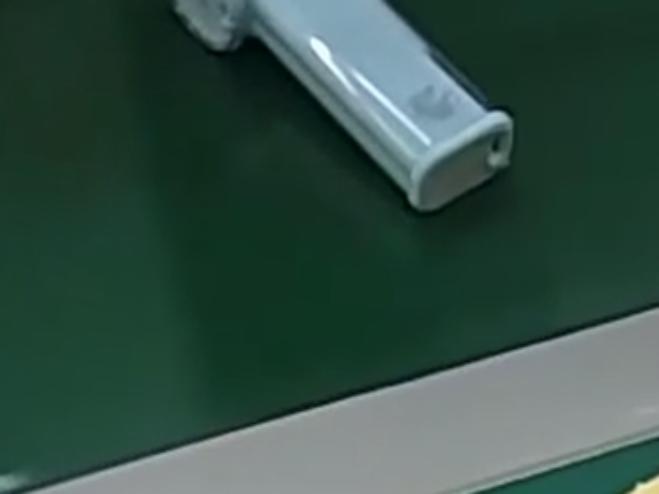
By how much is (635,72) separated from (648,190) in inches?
1.85

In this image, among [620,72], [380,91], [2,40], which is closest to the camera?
[380,91]

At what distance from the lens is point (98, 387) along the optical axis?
78.1 centimetres

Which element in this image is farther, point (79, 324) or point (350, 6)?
point (79, 324)

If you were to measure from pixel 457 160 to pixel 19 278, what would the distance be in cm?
34.4

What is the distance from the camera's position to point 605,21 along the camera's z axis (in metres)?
0.592

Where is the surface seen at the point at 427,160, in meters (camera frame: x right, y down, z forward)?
(0.031, -0.028, 0.481)

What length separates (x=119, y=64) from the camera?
0.725 metres

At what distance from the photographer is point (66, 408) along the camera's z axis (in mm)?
782

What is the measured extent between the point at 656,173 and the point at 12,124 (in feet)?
1.071

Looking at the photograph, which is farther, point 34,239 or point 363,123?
point 34,239

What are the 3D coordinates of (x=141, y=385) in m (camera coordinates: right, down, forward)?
(-0.098, 0.073, 0.780)

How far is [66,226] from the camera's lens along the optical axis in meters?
0.758

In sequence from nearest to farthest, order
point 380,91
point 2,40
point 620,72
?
point 380,91, point 620,72, point 2,40

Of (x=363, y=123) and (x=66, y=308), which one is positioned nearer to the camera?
(x=363, y=123)

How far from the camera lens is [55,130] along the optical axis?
742 millimetres

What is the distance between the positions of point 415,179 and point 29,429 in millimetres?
370

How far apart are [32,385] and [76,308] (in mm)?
47

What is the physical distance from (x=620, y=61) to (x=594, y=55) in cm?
1.1

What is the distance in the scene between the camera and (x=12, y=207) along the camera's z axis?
75.1cm

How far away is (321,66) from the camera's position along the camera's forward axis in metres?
0.505

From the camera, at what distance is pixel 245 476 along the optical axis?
0.434 m

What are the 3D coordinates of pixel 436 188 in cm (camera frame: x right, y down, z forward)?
(3.5, -1.9, 48.8)
